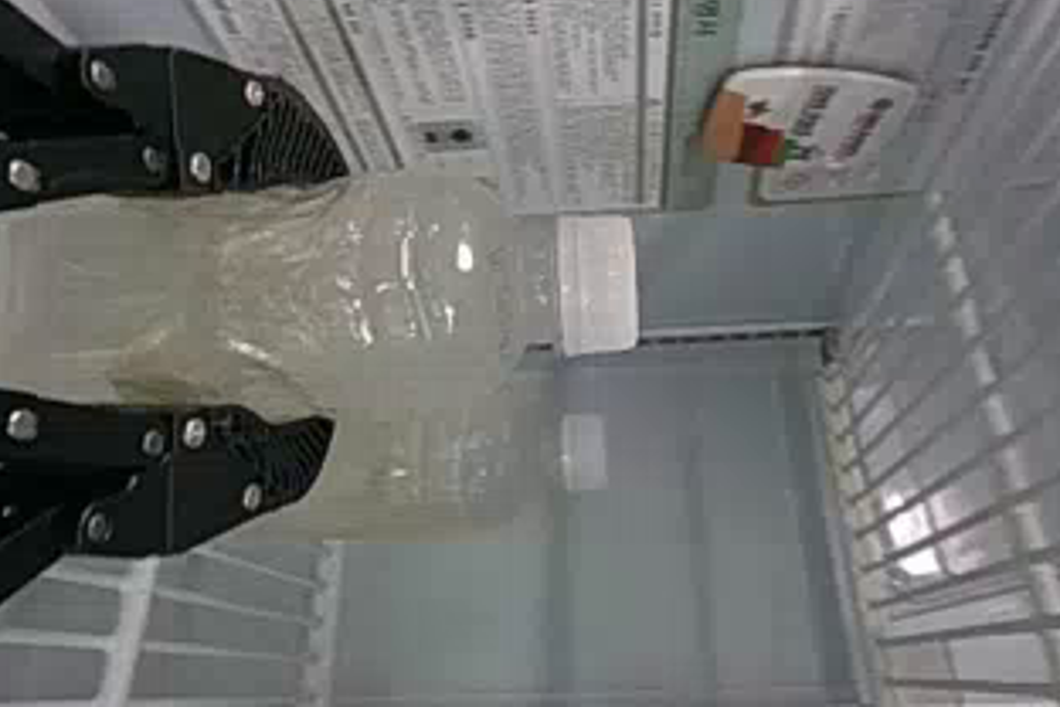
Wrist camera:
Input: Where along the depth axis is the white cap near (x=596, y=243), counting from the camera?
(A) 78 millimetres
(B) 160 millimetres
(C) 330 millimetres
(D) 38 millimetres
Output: (B) 160 millimetres
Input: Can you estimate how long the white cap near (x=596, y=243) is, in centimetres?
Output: 2.9 centimetres.
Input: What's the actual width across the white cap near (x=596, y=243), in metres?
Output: 0.016 metres.
